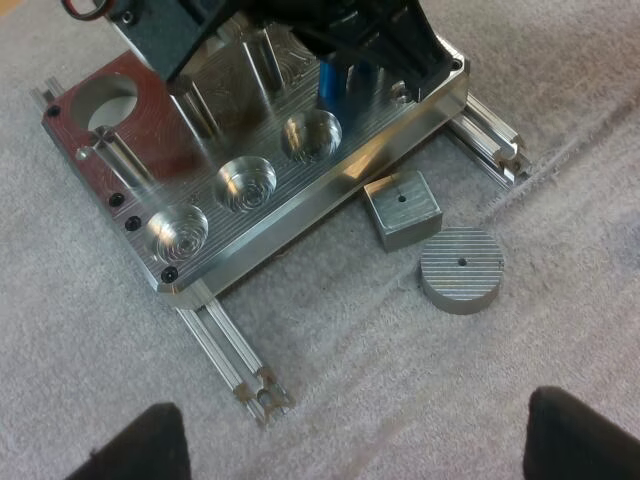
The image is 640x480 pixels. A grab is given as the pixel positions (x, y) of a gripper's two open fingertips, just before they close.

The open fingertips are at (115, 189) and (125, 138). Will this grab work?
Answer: Yes

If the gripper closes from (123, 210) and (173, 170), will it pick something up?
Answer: No

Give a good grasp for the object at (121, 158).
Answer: [[99, 182], [149, 144]]

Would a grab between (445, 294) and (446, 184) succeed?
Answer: No

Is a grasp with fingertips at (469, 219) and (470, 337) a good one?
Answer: Yes

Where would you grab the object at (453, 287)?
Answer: [[403, 269], [517, 281]]

